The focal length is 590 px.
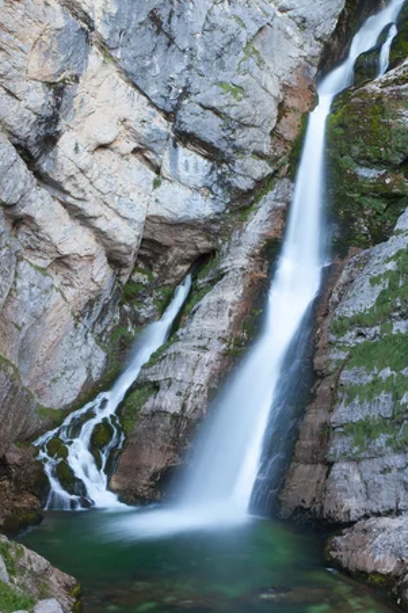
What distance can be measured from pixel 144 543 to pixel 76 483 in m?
4.50

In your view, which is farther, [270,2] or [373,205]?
[270,2]

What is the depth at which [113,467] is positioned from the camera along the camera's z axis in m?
17.8

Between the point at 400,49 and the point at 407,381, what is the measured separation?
1793 cm

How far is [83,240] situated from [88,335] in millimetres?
3307

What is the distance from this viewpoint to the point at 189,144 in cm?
2229

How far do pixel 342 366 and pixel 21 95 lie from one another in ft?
40.6

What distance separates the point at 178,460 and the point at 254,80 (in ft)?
49.9

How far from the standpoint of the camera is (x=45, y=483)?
54.1 feet

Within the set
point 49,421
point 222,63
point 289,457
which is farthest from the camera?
point 222,63

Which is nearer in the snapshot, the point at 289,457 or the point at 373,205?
the point at 289,457

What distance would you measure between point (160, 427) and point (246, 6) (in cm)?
1736

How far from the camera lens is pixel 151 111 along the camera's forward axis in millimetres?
21320

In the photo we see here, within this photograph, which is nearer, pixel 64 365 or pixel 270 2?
pixel 64 365

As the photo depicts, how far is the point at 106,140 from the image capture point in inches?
793

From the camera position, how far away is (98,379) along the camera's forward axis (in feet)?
67.1

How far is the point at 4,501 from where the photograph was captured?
14.7 m

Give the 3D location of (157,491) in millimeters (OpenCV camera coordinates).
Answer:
(-1337, 5370, 16933)

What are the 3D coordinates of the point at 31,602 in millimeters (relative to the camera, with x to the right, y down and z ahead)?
(-2168, 3731, 7324)

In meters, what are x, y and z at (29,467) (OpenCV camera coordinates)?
(-4.89, 4.50, 16.34)

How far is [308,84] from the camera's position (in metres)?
25.3

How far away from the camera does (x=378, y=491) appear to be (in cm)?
1222

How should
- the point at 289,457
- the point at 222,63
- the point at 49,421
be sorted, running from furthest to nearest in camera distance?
the point at 222,63 → the point at 49,421 → the point at 289,457
